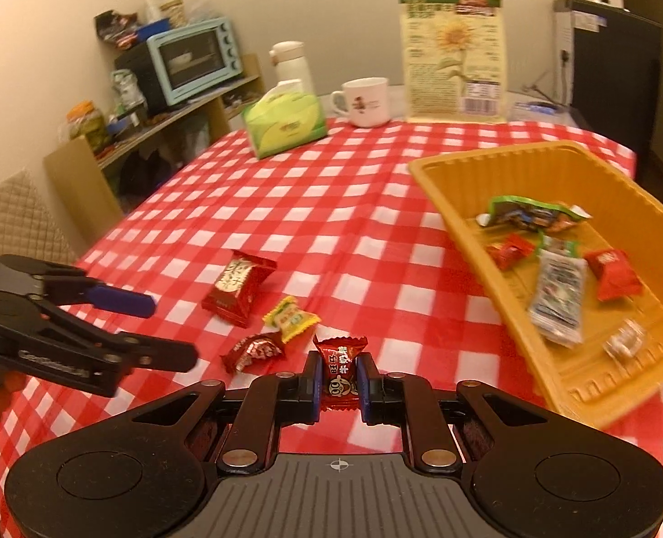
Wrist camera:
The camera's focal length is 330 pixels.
(1) Checking: how far is the spot at pixel x=206, y=117 from the orange tray at x=562, y=160?
Solution: 127.8 centimeters
(2) Checking: how far is the counter at x=294, y=201 from the spot at pixel x=178, y=297?
Solution: 18.7 centimeters
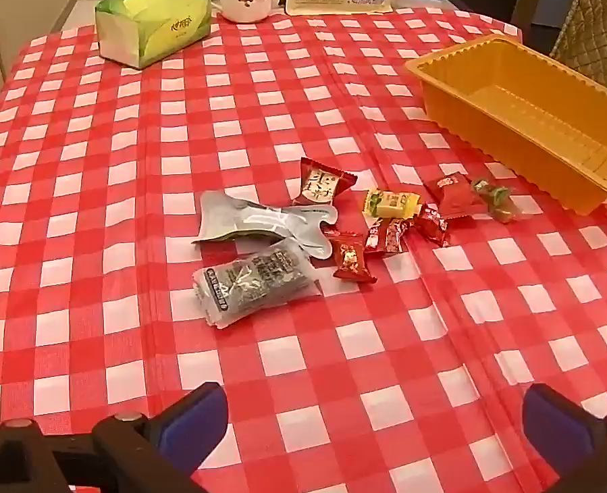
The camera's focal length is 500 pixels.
(3) Checking: how far is the orange plastic tray at x=531, y=69 from the spot at pixel x=158, y=356?
Solution: 56.5 centimeters
(4) Checking: how far is the silver pouch at x=261, y=221 from the tissue box at x=153, y=19?
Solution: 36.2 centimeters
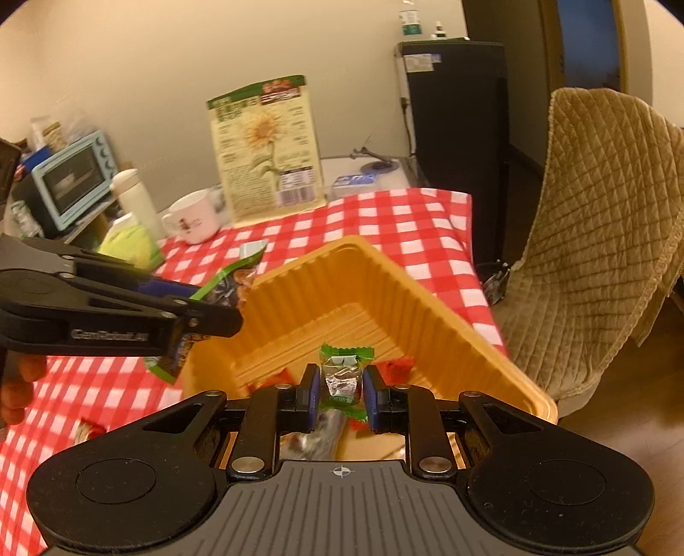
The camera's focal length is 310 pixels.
(5) Checking: how far is the sunflower-print bag at x=267, y=150 from the spot at pixel x=553, y=281?
Solution: 73.3 centimeters
(6) Checking: how far is the yellow-green packet at x=131, y=246 from the white mug at x=193, y=223?
Solution: 12.8 centimeters
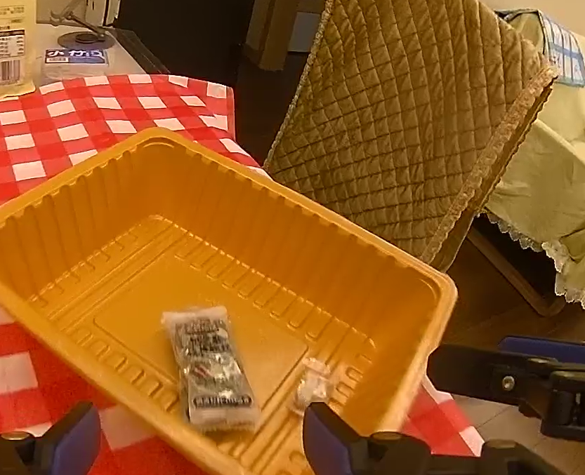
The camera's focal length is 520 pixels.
(7) Checking: how far is the spot at pixel x=118, y=156 from the yellow tray at x=48, y=206?
Solution: 7.3 centimeters
(8) Checking: how far is the spot at pixel x=176, y=169 from the snack packet at x=211, y=378?
Solution: 18.7 centimeters
